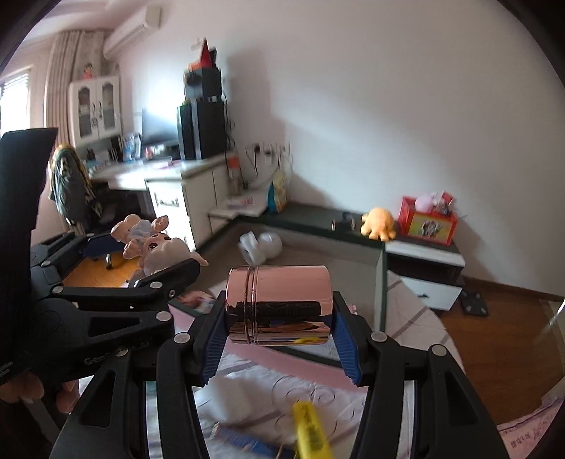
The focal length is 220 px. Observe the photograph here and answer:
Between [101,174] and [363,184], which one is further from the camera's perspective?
[101,174]

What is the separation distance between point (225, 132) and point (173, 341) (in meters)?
1.425

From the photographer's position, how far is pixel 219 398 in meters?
0.145

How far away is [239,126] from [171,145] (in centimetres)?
57.4

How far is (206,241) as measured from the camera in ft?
1.114

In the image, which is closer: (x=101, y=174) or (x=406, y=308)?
(x=406, y=308)

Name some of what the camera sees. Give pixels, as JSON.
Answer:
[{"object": "yellow highlighter", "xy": [311, 431]}]

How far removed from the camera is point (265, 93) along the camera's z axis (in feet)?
3.615

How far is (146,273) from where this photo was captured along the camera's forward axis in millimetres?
132

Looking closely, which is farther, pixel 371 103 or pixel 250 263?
pixel 371 103

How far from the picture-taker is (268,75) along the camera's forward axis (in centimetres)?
103.7

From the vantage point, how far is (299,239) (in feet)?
1.274

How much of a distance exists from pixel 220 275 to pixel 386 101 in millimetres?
1217

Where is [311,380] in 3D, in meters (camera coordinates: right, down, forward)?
(0.035, 0.146, 0.195)

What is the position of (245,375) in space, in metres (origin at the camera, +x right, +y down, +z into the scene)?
(-0.037, 0.146, 0.206)

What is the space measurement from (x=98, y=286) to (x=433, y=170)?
94.81 inches

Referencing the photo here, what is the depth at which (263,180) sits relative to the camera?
1.381 meters

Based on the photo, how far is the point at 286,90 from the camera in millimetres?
1061
